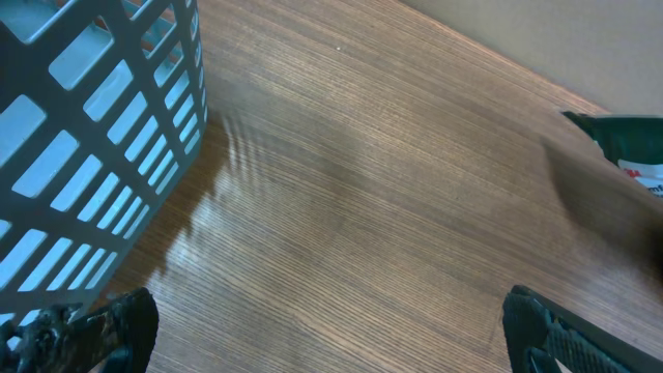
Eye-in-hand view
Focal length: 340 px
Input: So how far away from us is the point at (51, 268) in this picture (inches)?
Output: About 6.2 in.
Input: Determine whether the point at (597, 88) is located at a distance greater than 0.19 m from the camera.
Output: Yes.
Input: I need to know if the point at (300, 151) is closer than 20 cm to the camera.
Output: No.
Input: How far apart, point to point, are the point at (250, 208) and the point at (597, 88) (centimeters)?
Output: Roughly 42.3 cm in a straight line.
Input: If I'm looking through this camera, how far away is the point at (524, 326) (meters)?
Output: 0.083 m or so.
